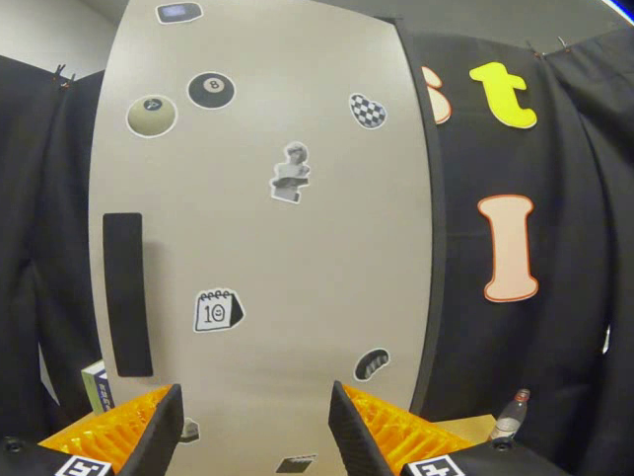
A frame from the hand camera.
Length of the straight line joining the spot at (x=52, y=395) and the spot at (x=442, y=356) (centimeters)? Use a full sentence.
As the crow flies, the spot at (x=52, y=395) to the spot at (x=442, y=356) is 124.1 cm.

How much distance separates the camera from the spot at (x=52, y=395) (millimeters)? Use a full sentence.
Measured from the camera, the spot at (x=52, y=395) is 681 mm away.

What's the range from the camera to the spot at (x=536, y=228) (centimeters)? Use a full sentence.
The spot at (x=536, y=228) lies at roughly 73.8 cm from the camera.

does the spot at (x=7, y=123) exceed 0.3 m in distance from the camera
yes

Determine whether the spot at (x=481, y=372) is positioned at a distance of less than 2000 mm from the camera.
yes

